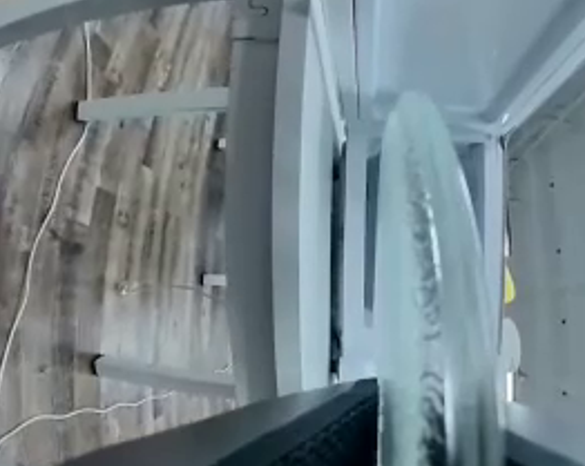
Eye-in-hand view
more distant: point 570,221 or point 199,295: point 570,221
est. distance point 452,36 to point 543,134: 5.3 metres
true distance point 242,188 to point 570,221: 4.9 metres
straight-line distance point 490,128 to point 523,315: 5.6 metres
estimated depth of point 242,188: 0.3 metres
